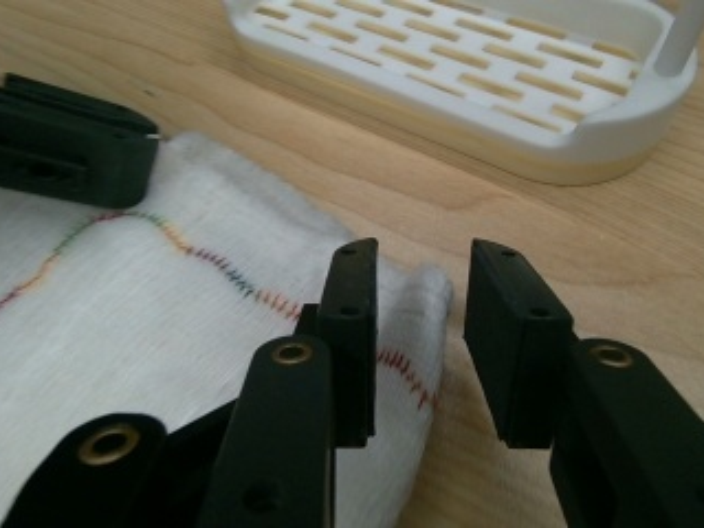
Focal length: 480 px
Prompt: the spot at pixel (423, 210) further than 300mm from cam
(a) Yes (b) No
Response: b

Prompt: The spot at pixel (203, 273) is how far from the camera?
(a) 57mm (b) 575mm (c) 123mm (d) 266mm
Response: c

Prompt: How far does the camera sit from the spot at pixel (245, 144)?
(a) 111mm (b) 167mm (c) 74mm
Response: b

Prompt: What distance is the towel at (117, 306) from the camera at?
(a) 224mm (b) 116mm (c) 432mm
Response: b

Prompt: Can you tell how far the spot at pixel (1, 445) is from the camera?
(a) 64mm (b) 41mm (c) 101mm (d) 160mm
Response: c

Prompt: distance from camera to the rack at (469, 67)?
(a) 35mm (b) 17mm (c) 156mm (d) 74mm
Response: c

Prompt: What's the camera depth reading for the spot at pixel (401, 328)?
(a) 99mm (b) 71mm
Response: a

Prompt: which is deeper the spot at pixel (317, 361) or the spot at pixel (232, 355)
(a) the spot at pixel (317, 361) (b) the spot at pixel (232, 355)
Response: b

